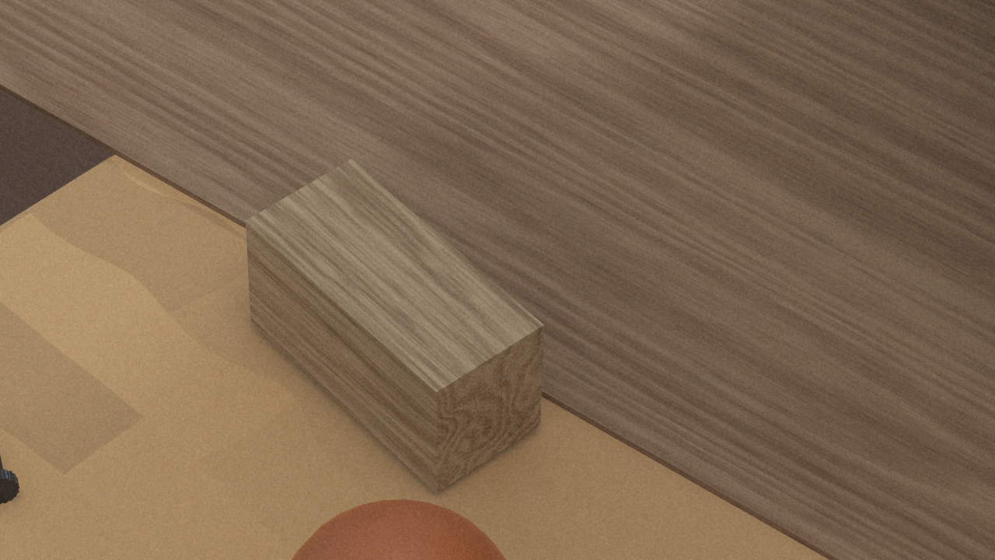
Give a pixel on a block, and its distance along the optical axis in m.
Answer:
(395, 324), 0.878 m

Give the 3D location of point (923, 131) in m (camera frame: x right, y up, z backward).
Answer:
(0.114, 0.040, -0.979)

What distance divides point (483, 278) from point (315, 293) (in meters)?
0.041

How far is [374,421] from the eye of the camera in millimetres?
899

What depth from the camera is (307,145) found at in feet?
3.190

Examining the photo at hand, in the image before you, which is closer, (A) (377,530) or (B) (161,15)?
(A) (377,530)

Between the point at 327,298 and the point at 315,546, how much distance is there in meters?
0.087

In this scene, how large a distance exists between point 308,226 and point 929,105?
18.7 centimetres

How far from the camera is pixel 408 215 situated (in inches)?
35.57

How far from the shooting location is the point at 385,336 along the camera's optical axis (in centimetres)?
87.6

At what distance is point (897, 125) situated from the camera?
0.980m

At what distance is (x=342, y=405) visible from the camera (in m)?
0.909

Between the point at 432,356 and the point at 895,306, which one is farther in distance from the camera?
the point at 895,306

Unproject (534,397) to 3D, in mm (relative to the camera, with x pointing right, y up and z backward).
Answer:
(9, -29, -896)

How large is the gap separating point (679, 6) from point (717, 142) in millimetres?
54

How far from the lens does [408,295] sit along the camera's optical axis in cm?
88.5

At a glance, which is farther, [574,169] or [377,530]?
[574,169]

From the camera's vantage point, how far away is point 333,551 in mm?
813
